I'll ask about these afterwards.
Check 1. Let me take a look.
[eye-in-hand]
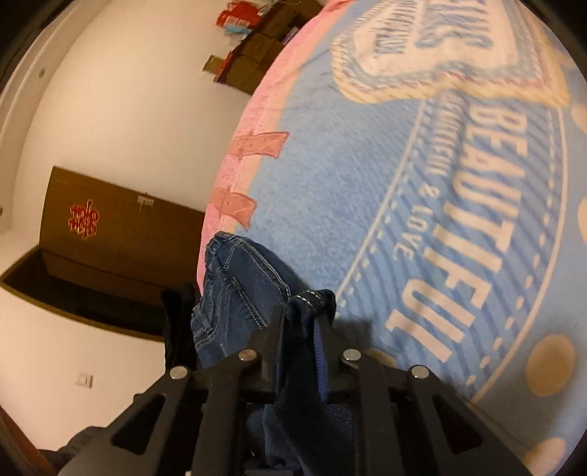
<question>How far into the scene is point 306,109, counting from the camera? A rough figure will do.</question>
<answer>255 millimeters.</answer>
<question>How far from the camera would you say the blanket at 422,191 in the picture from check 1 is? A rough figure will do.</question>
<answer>119 millimeters.</answer>
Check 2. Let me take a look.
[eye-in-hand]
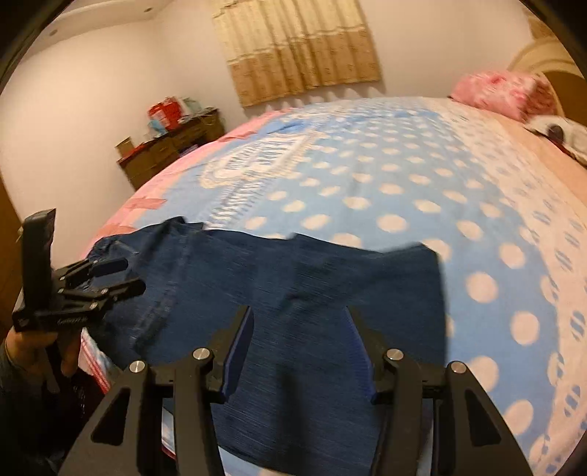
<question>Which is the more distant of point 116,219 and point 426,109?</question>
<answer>Point 426,109.</answer>
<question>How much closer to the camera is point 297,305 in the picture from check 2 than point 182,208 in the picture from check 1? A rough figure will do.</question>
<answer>1659 millimeters.</answer>
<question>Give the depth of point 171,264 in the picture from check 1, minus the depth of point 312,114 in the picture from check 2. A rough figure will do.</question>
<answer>1104 millimeters.</answer>
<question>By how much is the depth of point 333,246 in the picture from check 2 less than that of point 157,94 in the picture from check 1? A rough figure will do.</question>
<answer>1111 millimeters.</answer>
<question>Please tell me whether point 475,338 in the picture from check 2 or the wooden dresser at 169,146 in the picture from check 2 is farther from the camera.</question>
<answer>The wooden dresser at 169,146 in the picture from check 2.</answer>
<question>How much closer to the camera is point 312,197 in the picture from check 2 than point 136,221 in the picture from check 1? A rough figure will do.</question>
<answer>1311 millimeters.</answer>
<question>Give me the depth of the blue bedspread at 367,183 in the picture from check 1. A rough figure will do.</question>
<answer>158 millimeters.</answer>
